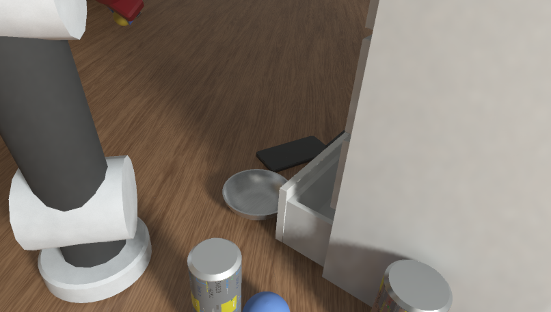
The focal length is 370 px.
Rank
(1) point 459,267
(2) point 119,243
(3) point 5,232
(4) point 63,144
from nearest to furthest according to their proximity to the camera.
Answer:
(4) point 63,144 → (1) point 459,267 → (2) point 119,243 → (3) point 5,232

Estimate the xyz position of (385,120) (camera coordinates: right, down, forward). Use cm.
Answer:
(10.4, -3.4, 34.9)

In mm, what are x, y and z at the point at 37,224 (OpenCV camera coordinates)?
(-253, 73, 396)

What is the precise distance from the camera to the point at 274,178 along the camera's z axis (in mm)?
645

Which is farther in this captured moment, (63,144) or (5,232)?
(5,232)

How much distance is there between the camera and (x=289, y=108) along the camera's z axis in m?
0.91

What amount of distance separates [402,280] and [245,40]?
3.591 ft

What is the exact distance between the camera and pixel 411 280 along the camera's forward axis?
0.37 meters

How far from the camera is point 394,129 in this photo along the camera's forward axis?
1.141ft

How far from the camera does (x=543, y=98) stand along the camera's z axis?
267 mm

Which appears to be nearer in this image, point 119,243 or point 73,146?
point 73,146

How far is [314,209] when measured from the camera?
1.921 ft

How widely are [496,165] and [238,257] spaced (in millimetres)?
245

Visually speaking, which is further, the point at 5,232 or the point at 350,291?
the point at 5,232

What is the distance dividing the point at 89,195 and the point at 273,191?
31.1cm

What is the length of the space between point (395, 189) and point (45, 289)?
1.464 feet

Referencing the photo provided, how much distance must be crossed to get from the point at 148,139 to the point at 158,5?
1086 mm

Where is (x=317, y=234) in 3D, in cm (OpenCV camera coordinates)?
(5.6, 10.5, 49.6)

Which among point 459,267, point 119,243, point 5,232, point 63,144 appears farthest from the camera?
point 5,232

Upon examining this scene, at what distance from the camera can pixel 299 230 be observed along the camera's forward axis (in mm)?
515

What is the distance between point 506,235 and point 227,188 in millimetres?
405

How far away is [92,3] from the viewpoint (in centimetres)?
158.0

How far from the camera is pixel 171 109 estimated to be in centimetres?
86.8
